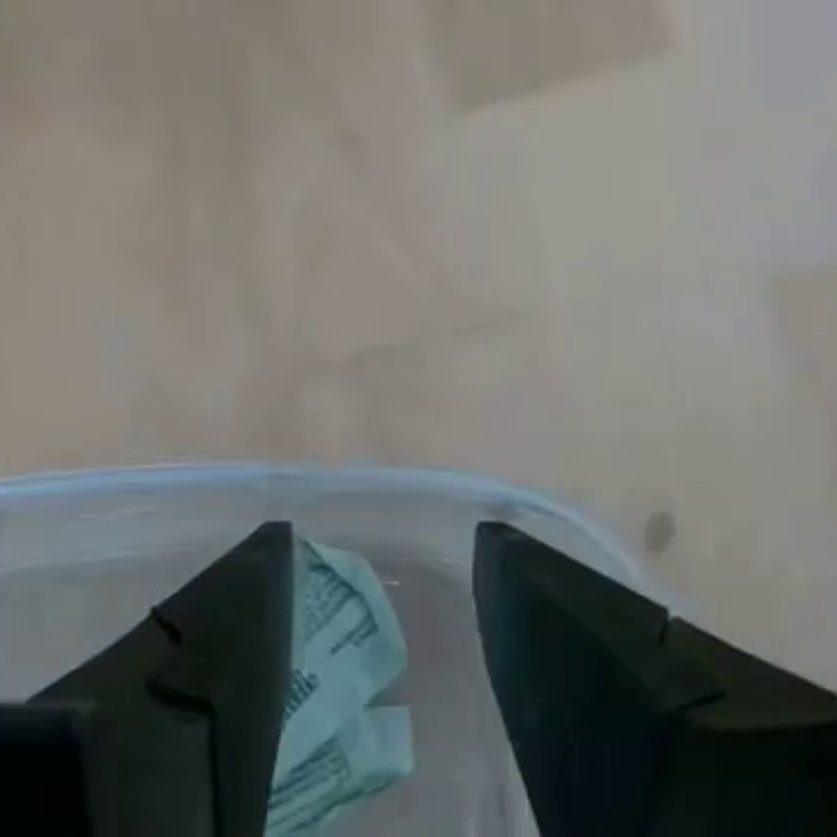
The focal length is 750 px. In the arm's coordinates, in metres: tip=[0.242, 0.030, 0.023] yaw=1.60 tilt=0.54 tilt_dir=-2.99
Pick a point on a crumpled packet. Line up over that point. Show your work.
Crumpled packet: pixel (340, 663)
Going straight down, the gripper lands at: (377, 551)
Gap right in the picture ≈ -0.007 m
Gap up in the picture ≈ -0.018 m
Picture right, in the arm's axes = (cos(yaw), sin(yaw)) = (cos(1.60), sin(1.60)) = (-0.029, 1.000)
Picture up, in the arm's axes = (-sin(yaw), cos(yaw)) = (-1.000, -0.029)
Move = gap right × picture right + gap up × picture up = -0.007 × (-0.029, 1.000) + (-0.018) × (-1.000, -0.029) = (0.018, -0.006) m
Goal = tip + move = (0.242, 0.030) + (0.018, -0.006) = (0.260, 0.024) m
Length of the move = √(0.018² + (-0.006)²) = 0.019 m
Already lined up (within 0.02 m)? 0.019 < 0.02, so yes
